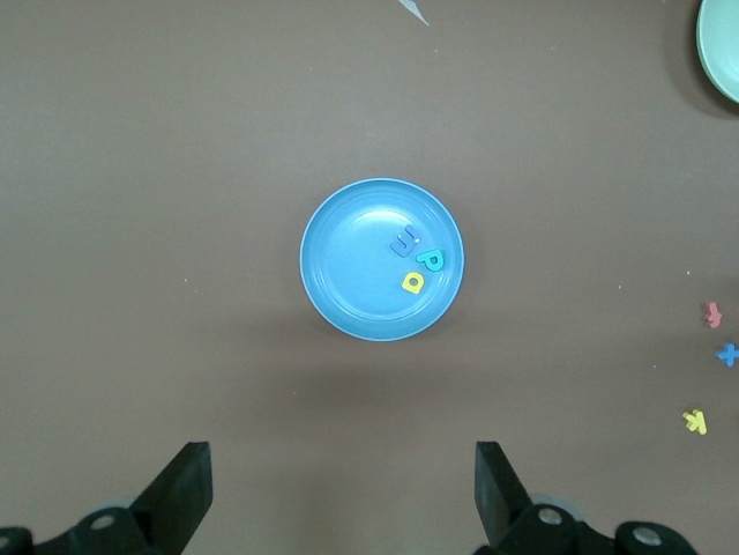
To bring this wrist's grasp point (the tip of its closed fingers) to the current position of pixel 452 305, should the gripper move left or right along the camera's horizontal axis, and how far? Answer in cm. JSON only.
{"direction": "right", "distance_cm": 11.1}

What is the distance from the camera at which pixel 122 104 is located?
0.534 meters

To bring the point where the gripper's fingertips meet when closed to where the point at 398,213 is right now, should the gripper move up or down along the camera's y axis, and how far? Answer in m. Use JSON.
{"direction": "up", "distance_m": 0.147}

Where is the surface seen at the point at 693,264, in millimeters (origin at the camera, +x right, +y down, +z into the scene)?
(408, -23, 564)

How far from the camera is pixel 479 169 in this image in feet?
1.794

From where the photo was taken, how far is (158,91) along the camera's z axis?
0.532m

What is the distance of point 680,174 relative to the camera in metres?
0.548

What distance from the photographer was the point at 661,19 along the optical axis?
523mm

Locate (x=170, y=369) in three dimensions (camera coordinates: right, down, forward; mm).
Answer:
(-265, 113, 582)

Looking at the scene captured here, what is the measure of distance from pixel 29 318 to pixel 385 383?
0.467 m

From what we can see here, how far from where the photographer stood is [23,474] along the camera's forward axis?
0.602 meters

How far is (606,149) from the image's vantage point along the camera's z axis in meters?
0.544

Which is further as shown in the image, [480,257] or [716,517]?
[716,517]

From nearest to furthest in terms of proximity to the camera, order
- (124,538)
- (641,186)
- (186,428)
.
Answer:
(124,538)
(641,186)
(186,428)

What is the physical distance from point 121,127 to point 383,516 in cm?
60.5

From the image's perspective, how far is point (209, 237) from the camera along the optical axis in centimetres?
55.8

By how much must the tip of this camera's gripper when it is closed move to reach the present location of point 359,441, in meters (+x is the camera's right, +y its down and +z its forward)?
(-0.008, 0.149, 0.432)

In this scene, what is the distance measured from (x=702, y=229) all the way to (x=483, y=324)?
0.982 ft

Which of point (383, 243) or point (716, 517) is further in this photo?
point (716, 517)

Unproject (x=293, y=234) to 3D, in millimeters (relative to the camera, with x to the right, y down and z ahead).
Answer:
(-99, -60, 558)

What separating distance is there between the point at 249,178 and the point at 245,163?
0.019 m

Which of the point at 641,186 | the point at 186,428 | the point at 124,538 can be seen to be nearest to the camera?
the point at 124,538

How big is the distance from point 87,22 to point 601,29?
605 millimetres

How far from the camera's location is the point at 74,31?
1.713 ft

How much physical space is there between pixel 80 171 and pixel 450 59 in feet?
1.545

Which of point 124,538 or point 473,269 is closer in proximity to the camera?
point 124,538

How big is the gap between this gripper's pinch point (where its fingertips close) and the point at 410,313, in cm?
40.0
